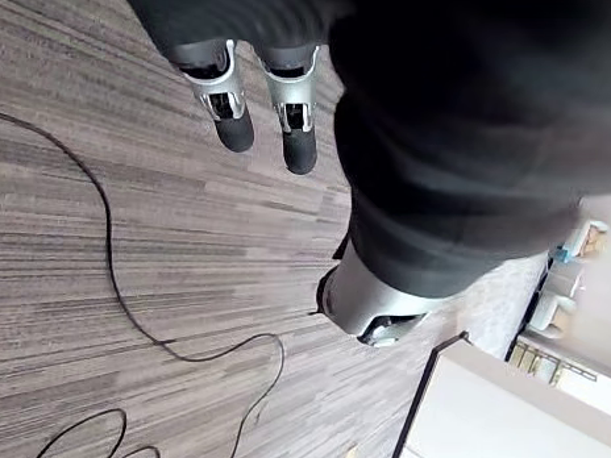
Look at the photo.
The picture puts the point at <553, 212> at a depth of 2.3in.
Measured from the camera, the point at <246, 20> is 2.8in away.
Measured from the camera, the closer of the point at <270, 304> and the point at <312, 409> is the point at <270, 304>.
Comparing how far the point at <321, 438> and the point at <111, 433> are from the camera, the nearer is the point at <111, 433>.
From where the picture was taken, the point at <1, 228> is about 24.5in away.
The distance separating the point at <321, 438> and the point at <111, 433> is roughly 43.5in.
